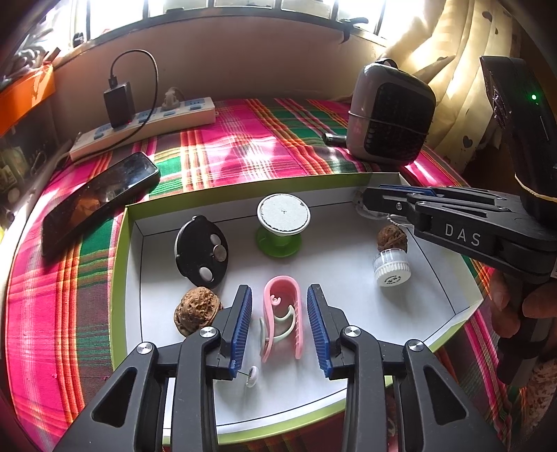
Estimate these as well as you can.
What distance is the pink clip at pixel (281, 315) from the camera at?
About 11.7cm.

Quick one: how much further out is the spot at (236, 87) than the tray at pixel (125, 278)?
Looks like 27.4cm.

How distant is the spot at (334, 366) from the walnut at pixel (392, 237)?
Somewhere around 11.7cm.

Ranking the walnut at pixel (392, 237) and the spot at (251, 412) by distance from the camera, which comes out farther?
Looks like the walnut at pixel (392, 237).

Distance of the spot at (357, 267) from the lens?
It's 15.5cm away.

